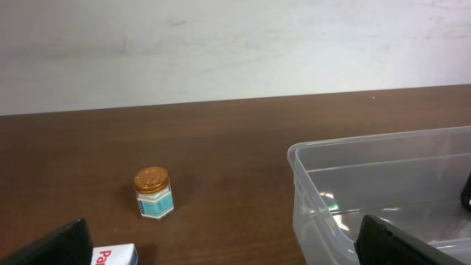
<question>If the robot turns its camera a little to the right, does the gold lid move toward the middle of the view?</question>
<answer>no</answer>
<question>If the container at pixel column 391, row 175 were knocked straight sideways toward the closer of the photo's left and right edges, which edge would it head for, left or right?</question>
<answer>right</answer>
